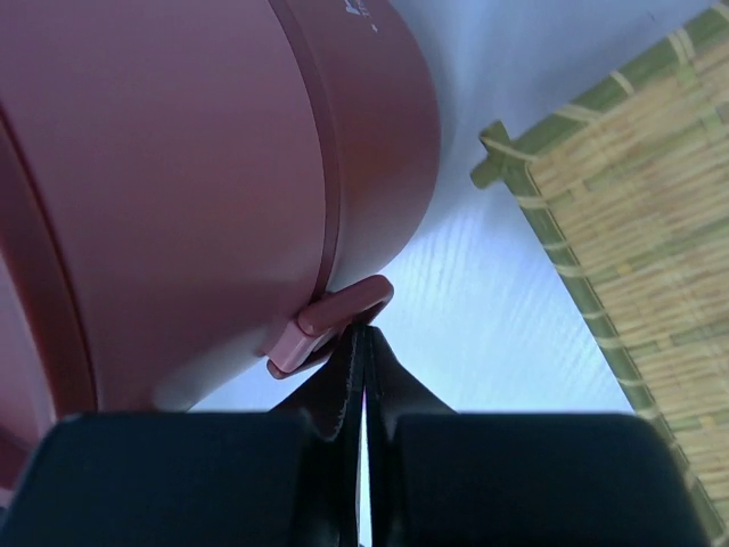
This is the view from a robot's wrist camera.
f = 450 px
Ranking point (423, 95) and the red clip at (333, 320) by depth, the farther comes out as point (423, 95).
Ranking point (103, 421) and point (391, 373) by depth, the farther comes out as point (391, 373).
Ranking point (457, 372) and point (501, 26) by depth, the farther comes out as point (457, 372).
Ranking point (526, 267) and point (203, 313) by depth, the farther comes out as point (526, 267).
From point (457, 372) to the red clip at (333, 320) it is 127 mm.
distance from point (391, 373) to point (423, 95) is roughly 106 mm
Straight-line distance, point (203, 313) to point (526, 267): 143 mm.
